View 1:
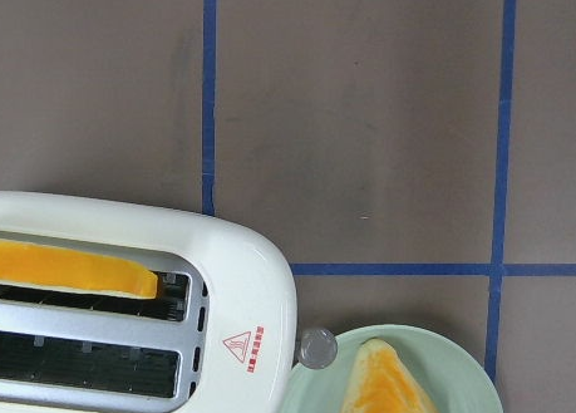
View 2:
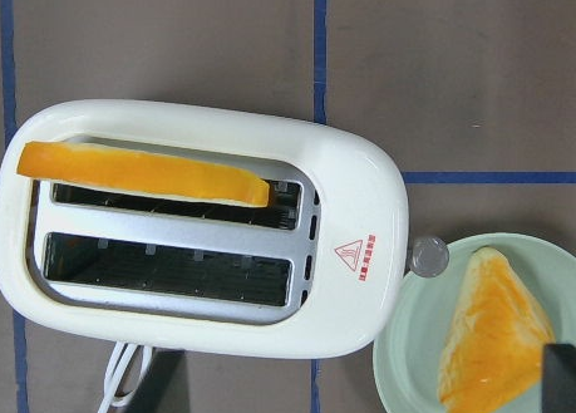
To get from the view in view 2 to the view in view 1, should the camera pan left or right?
Right
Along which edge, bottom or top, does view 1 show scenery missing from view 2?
Top
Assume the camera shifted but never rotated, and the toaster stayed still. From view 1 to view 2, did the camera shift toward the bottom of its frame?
Yes
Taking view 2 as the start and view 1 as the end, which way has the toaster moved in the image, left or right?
Left
